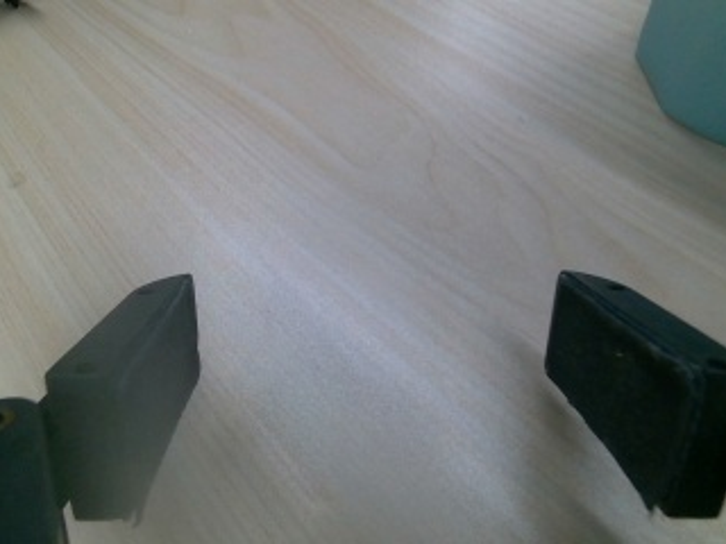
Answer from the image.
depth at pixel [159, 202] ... 14.6 centimetres
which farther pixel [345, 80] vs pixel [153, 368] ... pixel [345, 80]
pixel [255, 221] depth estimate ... 14.1 centimetres
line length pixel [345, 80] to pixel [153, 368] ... 12.9 centimetres
